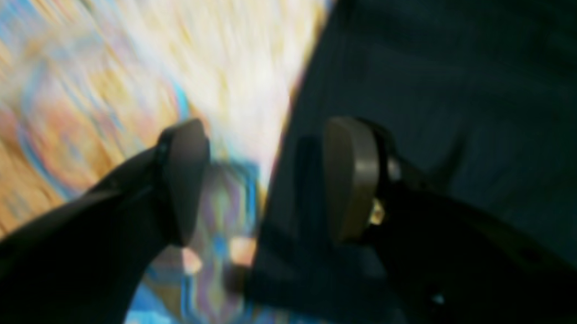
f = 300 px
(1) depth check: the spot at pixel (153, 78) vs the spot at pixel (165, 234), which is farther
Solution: the spot at pixel (153, 78)
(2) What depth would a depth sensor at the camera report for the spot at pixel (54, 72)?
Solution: about 6.3 in
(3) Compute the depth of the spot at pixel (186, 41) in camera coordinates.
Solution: about 6.4 in
